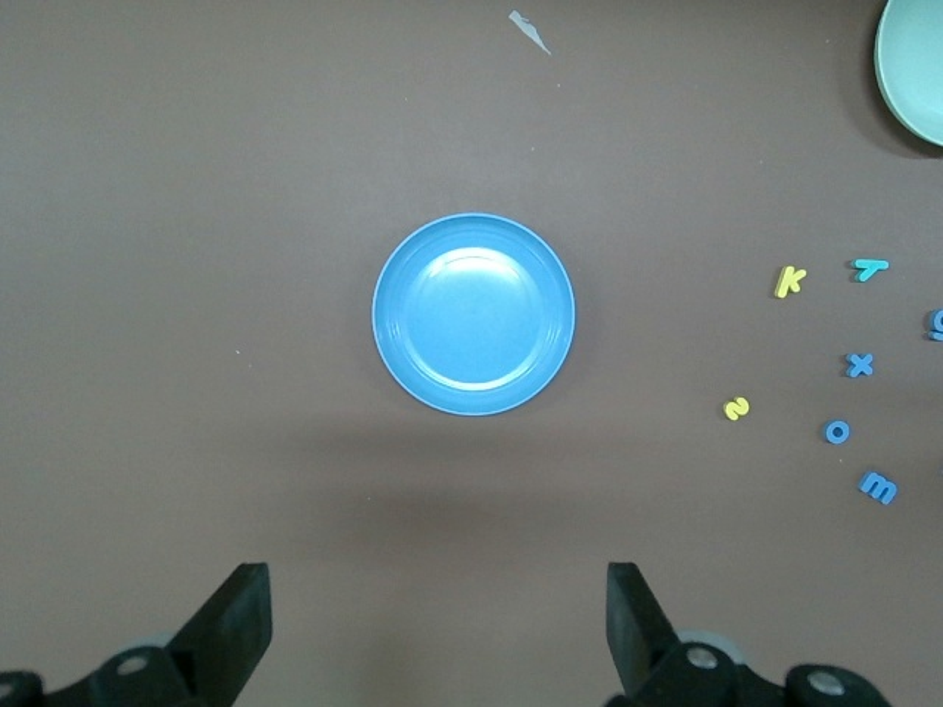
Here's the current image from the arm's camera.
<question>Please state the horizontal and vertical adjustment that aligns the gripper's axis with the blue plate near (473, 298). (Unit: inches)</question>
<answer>0.3 inches to the right; 3.5 inches up</answer>
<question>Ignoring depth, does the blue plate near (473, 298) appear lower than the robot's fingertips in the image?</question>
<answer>no</answer>
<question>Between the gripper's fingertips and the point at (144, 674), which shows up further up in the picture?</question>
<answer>the gripper's fingertips</answer>
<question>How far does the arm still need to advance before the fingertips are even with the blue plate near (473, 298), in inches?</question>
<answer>around 16.4 inches</answer>
